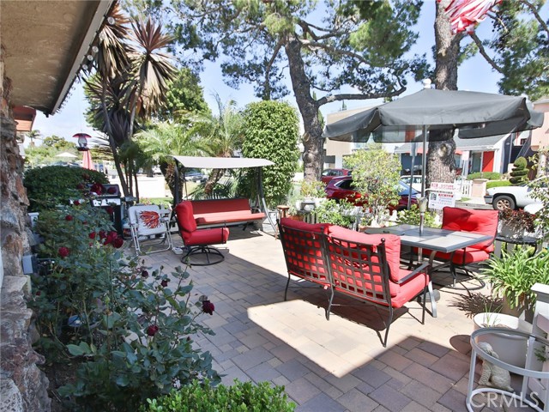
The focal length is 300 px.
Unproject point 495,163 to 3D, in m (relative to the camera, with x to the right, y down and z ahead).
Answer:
(15.30, -2.94, 21.00)

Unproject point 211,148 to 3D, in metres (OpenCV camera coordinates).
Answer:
(-1.82, -1.65, 8.75)

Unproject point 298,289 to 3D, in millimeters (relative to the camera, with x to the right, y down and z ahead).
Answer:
(319, 1092, 3959)

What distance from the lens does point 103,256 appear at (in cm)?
210

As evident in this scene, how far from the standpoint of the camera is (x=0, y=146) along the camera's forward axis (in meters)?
2.02

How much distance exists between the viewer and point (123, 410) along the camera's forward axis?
4.40ft

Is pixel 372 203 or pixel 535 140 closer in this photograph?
pixel 372 203

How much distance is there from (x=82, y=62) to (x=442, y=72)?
6.79m

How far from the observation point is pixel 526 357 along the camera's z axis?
2102mm

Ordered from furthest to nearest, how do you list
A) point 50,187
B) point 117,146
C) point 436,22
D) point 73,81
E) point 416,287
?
point 117,146
point 436,22
point 50,187
point 73,81
point 416,287

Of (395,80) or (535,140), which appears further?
(535,140)

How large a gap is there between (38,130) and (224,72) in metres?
28.2

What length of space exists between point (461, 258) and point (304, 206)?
3.31m

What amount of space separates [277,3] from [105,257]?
7742 millimetres

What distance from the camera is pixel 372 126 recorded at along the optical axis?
4.05 meters

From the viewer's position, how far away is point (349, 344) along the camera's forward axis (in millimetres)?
2691

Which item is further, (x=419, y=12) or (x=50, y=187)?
(x=419, y=12)

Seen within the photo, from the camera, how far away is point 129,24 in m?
8.18

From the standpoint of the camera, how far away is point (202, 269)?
15.7 feet

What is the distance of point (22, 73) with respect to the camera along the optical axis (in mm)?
3250

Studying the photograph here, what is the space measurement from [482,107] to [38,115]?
842cm

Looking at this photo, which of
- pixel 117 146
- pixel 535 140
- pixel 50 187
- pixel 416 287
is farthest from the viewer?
pixel 535 140

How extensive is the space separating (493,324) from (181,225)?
162 inches
